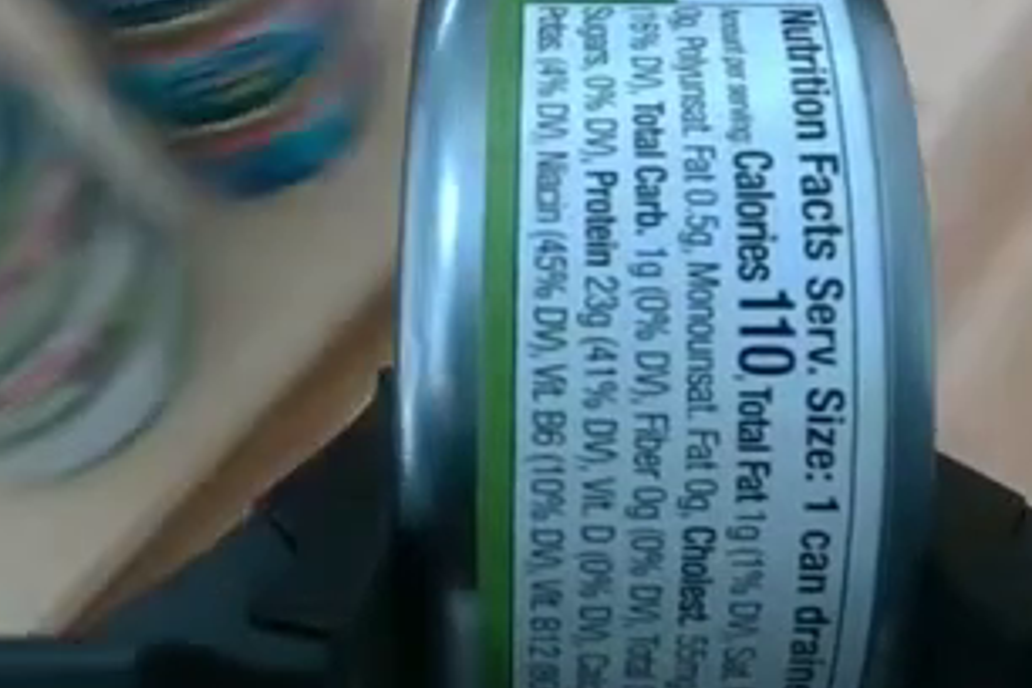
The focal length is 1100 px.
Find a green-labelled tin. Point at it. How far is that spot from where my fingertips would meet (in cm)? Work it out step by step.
Where the fingertips would meet: pixel (596, 428), depth ≈ 11.0 cm
Green-labelled tin: pixel (655, 362), depth ≈ 7.1 cm
Ahead = object depth − fingertip depth = 7.1 − 11.0 = -3.9 cm
Right of the fingertips ≈ 0.0 cm
Down from the fingertips ≈ -1.1 cm
Total distance = √(ahead² + right² + down²) = √((-3.9)² + 0.0² + (-1.1)²) = 4.1 cm
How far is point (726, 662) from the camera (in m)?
0.07
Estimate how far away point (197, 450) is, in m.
0.29
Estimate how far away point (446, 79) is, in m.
0.08
